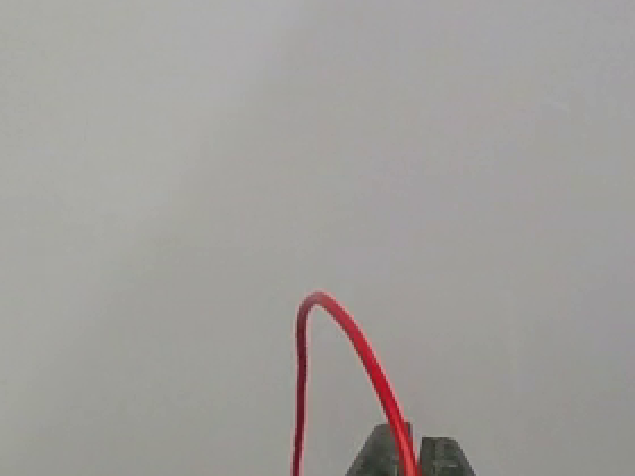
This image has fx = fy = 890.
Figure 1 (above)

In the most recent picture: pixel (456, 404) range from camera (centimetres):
45.7
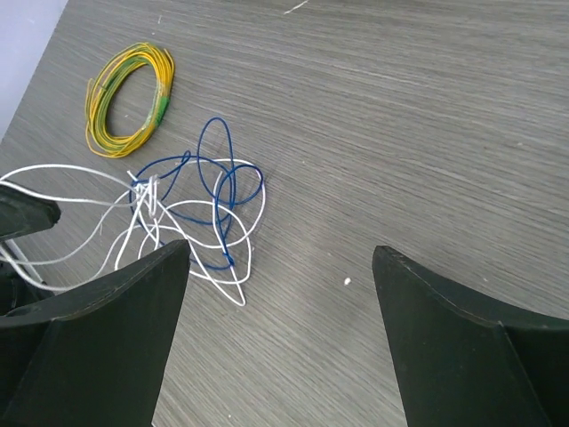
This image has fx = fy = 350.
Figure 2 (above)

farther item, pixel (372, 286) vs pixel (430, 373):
pixel (372, 286)
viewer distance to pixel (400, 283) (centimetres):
11.6
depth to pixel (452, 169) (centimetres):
21.6
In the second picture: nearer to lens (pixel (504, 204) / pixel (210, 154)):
pixel (504, 204)
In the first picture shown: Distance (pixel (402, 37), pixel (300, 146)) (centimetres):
6.6
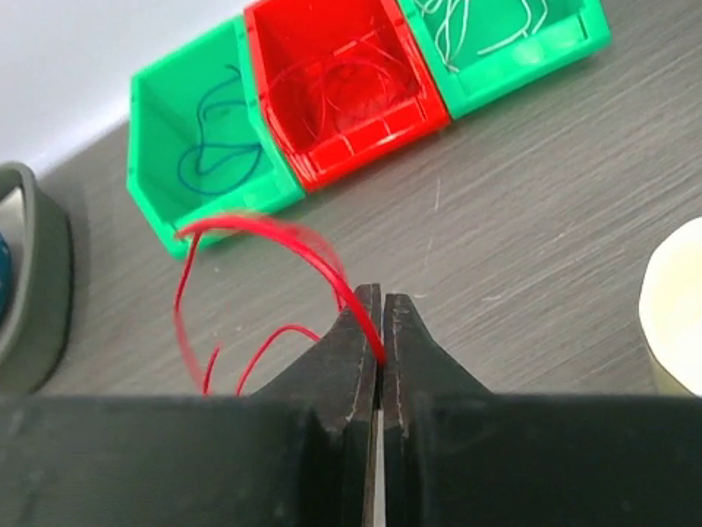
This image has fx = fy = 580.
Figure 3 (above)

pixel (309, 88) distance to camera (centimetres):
51.9
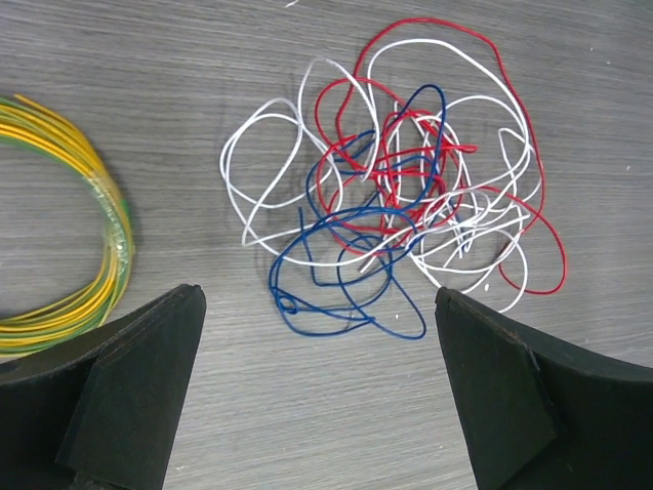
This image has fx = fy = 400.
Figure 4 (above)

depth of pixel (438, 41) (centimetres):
26.5
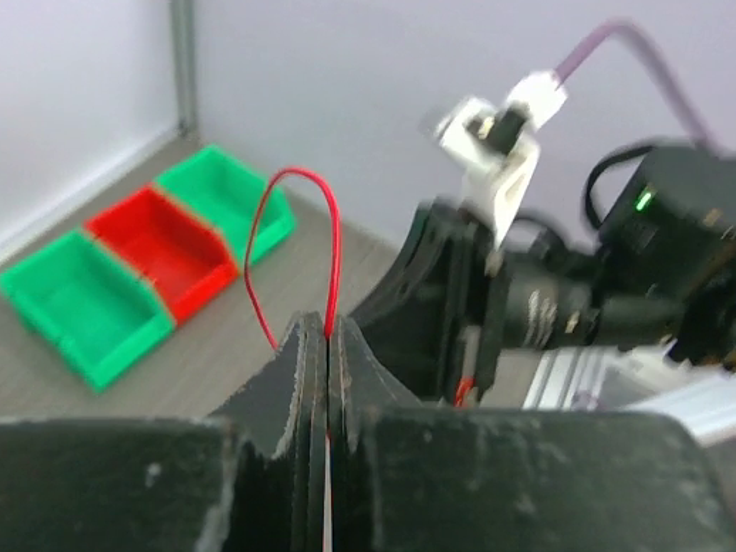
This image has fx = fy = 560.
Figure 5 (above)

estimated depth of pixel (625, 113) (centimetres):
64.0
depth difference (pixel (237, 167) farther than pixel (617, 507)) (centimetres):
79.7
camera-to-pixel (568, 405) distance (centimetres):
76.8
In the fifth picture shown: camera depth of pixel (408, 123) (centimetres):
79.1
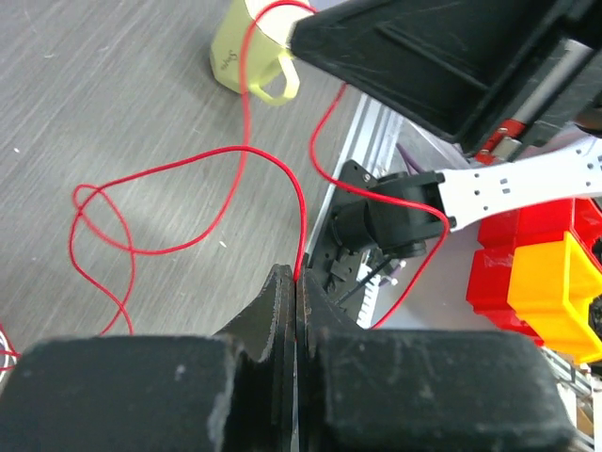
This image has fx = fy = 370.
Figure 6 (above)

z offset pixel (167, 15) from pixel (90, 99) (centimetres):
6.3
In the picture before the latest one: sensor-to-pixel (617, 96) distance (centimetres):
63.2
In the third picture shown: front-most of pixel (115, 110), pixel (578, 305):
pixel (578, 305)
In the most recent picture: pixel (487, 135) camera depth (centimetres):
13.8
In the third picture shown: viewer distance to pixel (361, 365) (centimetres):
9.5
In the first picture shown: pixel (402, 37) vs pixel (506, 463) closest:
pixel (402, 37)
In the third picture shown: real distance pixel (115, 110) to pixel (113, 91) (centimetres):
2.2
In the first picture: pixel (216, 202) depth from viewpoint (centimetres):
42.0
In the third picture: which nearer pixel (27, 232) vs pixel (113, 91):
pixel (27, 232)
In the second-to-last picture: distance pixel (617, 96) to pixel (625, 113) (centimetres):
2.3
